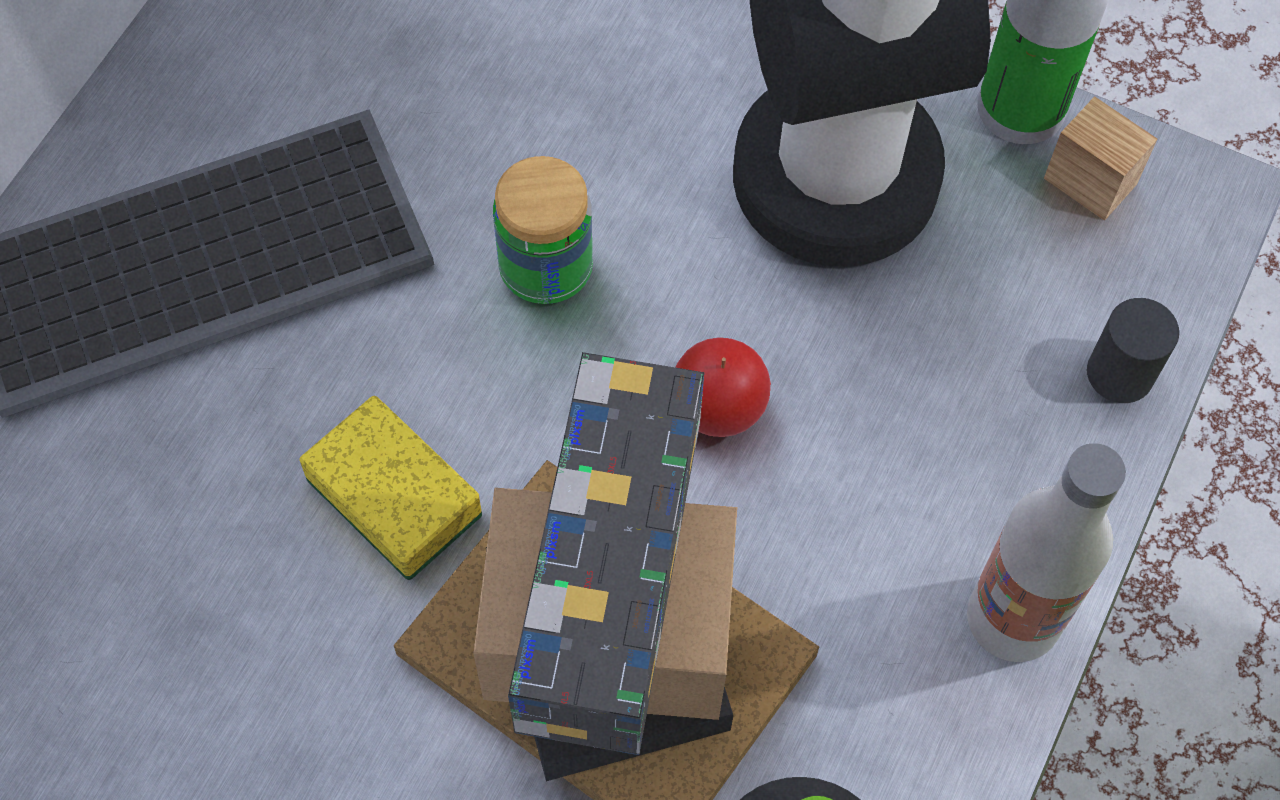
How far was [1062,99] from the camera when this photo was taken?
4.349 ft

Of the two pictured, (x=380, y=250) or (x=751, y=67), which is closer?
(x=380, y=250)

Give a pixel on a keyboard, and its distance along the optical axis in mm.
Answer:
(200, 259), 1300 mm

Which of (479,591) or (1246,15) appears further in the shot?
(1246,15)

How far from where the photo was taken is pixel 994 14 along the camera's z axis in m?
2.324

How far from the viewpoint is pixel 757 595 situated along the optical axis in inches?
47.99

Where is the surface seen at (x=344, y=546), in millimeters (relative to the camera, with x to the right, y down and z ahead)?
(-188, 93, 1230)

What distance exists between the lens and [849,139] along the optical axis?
1.232 m

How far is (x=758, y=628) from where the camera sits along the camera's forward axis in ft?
3.896

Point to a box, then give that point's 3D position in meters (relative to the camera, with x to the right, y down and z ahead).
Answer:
(607,555), at (-0.017, 0.081, 1.004)

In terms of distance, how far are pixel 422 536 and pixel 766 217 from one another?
1.051 ft

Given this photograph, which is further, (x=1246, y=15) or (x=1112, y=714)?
(x=1246, y=15)

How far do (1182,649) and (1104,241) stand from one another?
779 millimetres

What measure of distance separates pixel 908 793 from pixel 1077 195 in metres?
0.442

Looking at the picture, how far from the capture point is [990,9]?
2.327m

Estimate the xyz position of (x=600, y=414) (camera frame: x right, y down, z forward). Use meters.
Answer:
(-0.021, 0.008, 1.038)

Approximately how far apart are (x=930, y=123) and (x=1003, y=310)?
0.140 metres

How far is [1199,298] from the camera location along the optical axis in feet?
4.314

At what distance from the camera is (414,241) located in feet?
4.303
